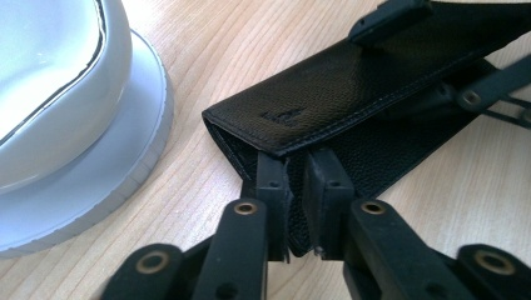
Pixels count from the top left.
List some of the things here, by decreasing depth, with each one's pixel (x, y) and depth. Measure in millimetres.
- white bowl: [65, 64], 165 mm
- white round plate: [56, 208], 137 mm

